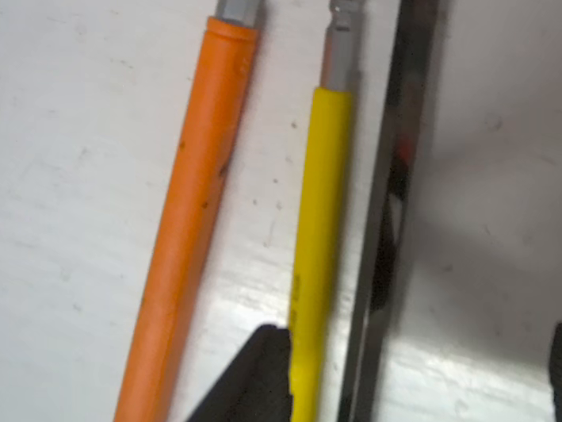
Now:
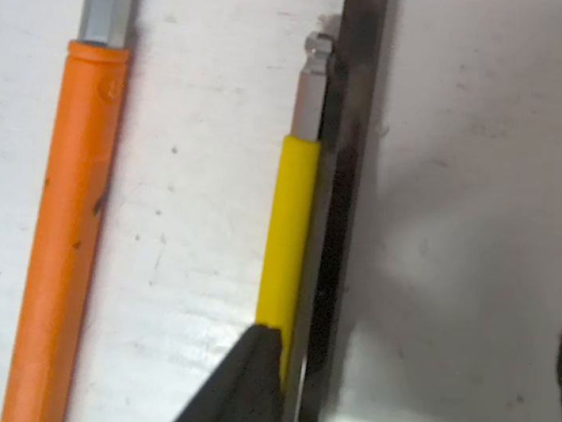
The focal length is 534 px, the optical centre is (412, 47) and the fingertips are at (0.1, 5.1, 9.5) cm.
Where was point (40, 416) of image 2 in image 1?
[164, 353]
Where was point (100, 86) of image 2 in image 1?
[233, 61]
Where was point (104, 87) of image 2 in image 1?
[237, 62]
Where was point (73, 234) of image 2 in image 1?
[201, 195]
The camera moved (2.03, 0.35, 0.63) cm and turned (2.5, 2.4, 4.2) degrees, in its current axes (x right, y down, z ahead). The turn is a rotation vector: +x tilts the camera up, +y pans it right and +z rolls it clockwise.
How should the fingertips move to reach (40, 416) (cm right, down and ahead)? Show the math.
In image 1: (164, 353)
Lens distortion: small
Without the rotation = (164, 353) rotated by (-2.5, -2.4, -4.2) degrees = (154, 411)
Shift in x = 154 − 40 = 114 px
Pixels from centre = 154 − 412 = -258 px
Depth = (focal length × move right − pixels from centre × move ahead) ÷ shift = (534 × 2.03 − (-258) × 0.63) ÷ 114 = (1084.02 − (-162.54)) ÷ 114 = 1246.56 ÷ 114 = 10.9 cm
Right of the camera ≈ -7.6 cm
Down from the camera ≈ 7.0 cm
From the fingertips = (right, down, depth) − fingertips = (-7.6, 7.0, 10.9) − (0.1, 5.1, 9.5) = (-7.7, 1.9, 1.4) cm
Between the fingers? no
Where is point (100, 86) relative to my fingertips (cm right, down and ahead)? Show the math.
In image 1: (233, 61)
Lens distortion: small
Without the rotation = (233, 61) rotated by (-2.5, -2.4, -4.2) degrees = (210, 99)
Shift in x = 210 − 100 = 110 px
Pixels from centre = 210 − 412 = -202 px
Depth = (focal length × move right − pixels from centre × move ahead) ÷ shift = (534 × 2.03 − (-202) × 0.63) ÷ 110 = (1084.02 − (-127.26)) ÷ 110 = 1211.28 ÷ 110 = 11.0 cm
Right of the camera = (x − centre x) × depth ÷ focal length = (100 − 412) × 11.0 ÷ 534 = -6.4 cm
Down from the camera = (y − centre y) × depth ÷ focal length = (86 − 47) × 11.0 ÷ 534 = 0.8 cm
From the fingertips = (right, down, depth) − fingertips = (-6.4, 0.8, 11.0) − (0.1, 5.1, 9.5) = (-6.5, -4.3, 1.5) cm
Between the fingers? no
